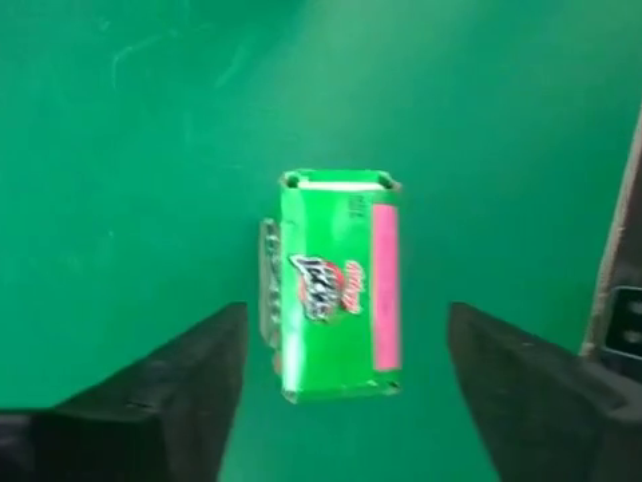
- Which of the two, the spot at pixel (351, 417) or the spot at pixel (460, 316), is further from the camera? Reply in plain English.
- The farther one is the spot at pixel (351, 417).
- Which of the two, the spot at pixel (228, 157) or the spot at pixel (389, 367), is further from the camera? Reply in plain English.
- The farther one is the spot at pixel (228, 157).
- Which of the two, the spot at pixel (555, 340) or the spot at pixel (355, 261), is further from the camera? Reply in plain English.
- The farther one is the spot at pixel (555, 340).
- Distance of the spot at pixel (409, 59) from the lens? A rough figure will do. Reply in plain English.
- 0.28 metres.
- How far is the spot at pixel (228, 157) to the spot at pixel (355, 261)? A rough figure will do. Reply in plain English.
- Straight line: 0.14 metres.
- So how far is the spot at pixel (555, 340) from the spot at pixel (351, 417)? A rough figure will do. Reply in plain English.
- I get 0.15 metres.
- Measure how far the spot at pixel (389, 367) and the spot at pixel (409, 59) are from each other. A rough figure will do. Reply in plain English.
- 0.21 metres
